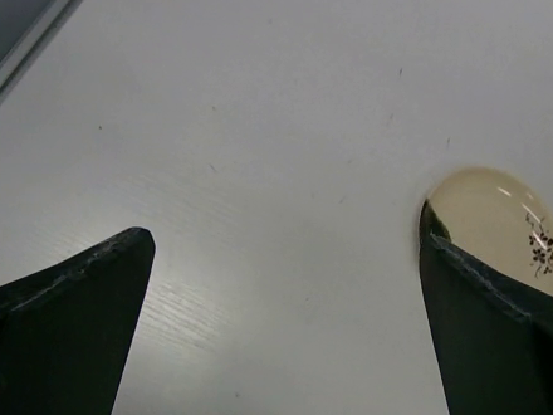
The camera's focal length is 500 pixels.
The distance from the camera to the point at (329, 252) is 16.6 in.
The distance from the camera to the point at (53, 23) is 17.2 in.
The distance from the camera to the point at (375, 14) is 20.1 in.
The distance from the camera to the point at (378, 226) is 17.2 in.
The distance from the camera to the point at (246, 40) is 18.5 in.
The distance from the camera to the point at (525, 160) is 19.4 in.
